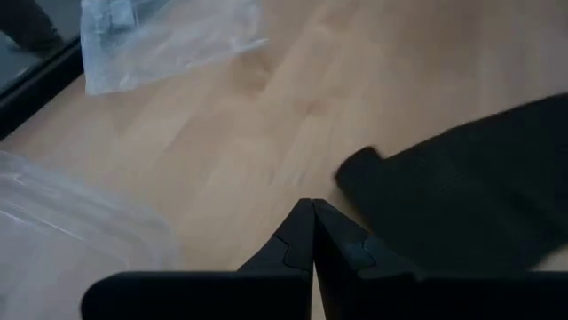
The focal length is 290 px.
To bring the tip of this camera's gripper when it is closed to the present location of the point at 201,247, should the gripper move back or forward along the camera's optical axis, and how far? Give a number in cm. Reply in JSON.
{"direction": "forward", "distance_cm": 7.1}

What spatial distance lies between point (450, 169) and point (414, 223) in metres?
0.054

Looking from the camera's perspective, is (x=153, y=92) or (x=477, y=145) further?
(x=153, y=92)

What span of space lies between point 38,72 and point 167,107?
0.116 m

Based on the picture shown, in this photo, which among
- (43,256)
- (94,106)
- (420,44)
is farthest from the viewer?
(420,44)

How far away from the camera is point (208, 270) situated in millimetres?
178

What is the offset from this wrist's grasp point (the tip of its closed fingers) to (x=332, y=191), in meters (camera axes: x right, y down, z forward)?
(0.022, 0.001, 0.091)

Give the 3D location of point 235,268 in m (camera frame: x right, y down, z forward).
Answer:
(-0.030, 0.064, 0.173)

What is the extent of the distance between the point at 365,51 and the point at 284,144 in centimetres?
13.8

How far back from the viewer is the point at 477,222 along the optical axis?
18.4 cm

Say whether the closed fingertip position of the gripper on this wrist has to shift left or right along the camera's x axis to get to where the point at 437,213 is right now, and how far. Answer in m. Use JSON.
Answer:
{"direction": "right", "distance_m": 0.090}

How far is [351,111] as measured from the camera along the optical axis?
0.789 feet

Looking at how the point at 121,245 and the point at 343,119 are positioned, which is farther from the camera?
the point at 343,119

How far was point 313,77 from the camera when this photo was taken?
263 millimetres

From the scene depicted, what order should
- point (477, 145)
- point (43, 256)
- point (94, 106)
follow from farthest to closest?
point (94, 106)
point (477, 145)
point (43, 256)

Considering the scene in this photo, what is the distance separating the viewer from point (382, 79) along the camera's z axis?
0.260 m

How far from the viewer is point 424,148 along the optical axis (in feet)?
0.714

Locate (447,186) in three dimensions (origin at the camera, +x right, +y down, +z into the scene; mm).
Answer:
(113, 16, 199)

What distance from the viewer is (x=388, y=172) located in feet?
0.677

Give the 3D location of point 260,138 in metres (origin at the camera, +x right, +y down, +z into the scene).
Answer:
(-0.020, -0.019, 0.227)

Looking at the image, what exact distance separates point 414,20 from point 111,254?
35.2 cm

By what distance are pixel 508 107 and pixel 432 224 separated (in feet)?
0.455

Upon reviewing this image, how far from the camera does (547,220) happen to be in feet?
0.603

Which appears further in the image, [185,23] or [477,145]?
[185,23]

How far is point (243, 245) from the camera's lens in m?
0.181

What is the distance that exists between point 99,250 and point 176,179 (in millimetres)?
64

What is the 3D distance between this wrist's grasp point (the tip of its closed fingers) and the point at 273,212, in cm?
8.6
